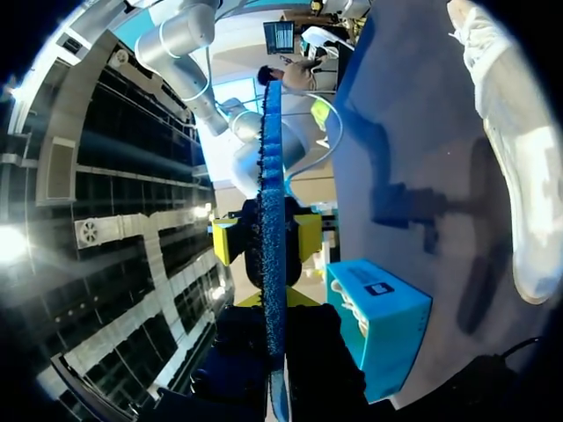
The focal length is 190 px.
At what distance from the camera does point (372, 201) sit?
493 millimetres

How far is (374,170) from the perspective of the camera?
1.491 feet

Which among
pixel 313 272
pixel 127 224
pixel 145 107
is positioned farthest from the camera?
pixel 145 107

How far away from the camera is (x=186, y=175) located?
214.78 inches

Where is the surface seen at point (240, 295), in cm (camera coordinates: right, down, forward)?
(-60.1, 123.2, 262.7)

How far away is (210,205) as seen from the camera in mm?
6632

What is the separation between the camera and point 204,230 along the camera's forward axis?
615.9 cm

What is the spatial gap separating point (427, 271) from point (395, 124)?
0.305m

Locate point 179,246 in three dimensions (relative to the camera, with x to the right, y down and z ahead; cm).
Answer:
(-300.7, 93.5, 498.5)

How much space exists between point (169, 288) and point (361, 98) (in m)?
5.606

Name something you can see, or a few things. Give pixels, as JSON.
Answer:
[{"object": "blue-edged insole", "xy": [273, 176]}]

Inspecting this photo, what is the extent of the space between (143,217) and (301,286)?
4.097 meters

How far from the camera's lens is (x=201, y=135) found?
5.527ft

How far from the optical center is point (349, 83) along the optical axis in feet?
1.532

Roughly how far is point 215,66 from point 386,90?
107.18 inches

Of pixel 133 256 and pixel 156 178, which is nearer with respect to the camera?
pixel 133 256

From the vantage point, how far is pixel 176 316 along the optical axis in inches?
165.78

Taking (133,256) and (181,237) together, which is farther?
(181,237)
